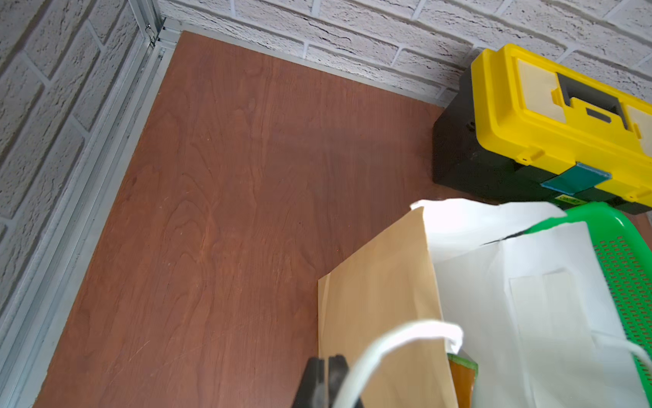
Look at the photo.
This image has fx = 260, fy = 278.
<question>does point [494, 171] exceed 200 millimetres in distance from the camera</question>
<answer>yes</answer>
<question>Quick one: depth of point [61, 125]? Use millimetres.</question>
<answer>About 357 millimetres.</answer>
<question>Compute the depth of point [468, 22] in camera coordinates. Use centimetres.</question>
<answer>That's 46.9 centimetres.</answer>
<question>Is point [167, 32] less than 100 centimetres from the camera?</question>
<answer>yes</answer>
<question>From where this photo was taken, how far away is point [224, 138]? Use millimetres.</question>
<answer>The depth is 434 millimetres.</answer>
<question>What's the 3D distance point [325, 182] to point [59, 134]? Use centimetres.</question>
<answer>The distance is about 37.3 centimetres.</answer>
